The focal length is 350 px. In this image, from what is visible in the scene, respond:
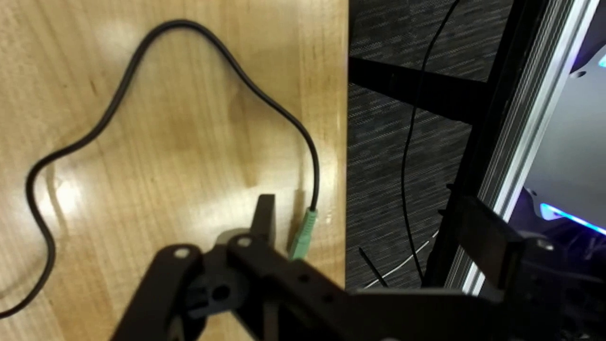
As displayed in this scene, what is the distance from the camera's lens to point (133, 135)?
0.504 ft

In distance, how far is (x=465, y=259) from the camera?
0.39 meters

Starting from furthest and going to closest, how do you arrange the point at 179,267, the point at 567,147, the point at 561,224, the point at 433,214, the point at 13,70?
the point at 433,214, the point at 561,224, the point at 567,147, the point at 13,70, the point at 179,267

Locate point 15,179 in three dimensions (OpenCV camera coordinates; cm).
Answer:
(-12.2, 0.4, 14.8)

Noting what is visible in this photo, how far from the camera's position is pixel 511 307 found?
7.9 centimetres

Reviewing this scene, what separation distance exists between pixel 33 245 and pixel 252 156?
0.353 feet

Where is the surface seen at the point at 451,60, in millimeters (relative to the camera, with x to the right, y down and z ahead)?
(538, -398, 1259)

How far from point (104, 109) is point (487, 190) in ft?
1.16

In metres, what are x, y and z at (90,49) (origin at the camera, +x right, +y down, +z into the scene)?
(-0.084, -0.048, 0.138)

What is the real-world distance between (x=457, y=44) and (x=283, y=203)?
128.5 cm

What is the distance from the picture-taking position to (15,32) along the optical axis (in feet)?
0.42

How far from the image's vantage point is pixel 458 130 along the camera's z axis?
143.2 cm

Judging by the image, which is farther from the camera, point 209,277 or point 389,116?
point 389,116

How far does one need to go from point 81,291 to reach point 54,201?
0.166ft

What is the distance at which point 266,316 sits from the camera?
0.313ft

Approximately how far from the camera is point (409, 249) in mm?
1613

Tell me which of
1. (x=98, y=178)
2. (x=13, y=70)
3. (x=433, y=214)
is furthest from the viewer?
(x=433, y=214)

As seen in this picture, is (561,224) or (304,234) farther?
(561,224)

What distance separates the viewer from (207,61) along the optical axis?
15.1 cm

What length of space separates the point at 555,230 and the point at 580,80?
0.18 metres

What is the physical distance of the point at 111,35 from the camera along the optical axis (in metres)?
0.14

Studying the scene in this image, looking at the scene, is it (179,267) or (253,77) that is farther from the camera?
(253,77)
